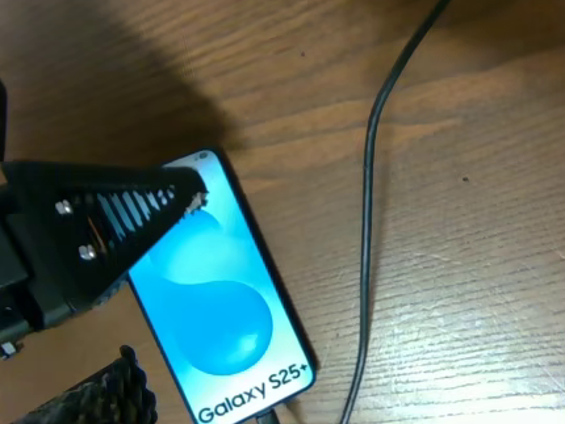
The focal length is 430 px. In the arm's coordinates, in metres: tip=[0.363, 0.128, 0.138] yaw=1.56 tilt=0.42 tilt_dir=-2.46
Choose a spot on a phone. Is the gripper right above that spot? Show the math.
Phone: at (213, 299)
Going straight down, the gripper lands at: (419, 262)
Error right in the picture ≈ -0.123 m
Error up in the picture ≈ -0.028 m
Picture right, in the arm's axes = (cos(yaw), sin(yaw)) = (cos(1.56), sin(1.56)) = (0.011, 1.000)
Picture up, in the arm's axes = (-sin(yaw), cos(yaw)) = (-1.000, 0.011)
Move = error right * picture right + error up * picture up = -0.123 * (0.011, 1.000) + (-0.028) * (-1.000, 0.011) = (0.027, -0.123) m
Target = tip + move = (0.363, 0.128) + (0.027, -0.123) = (0.390, 0.005) m
Distance to move = sqrt(0.027^2 + (-0.123)^2) = 0.126 m
Lined up (within 0.02 m)? 0.126 >= 0.02, so no
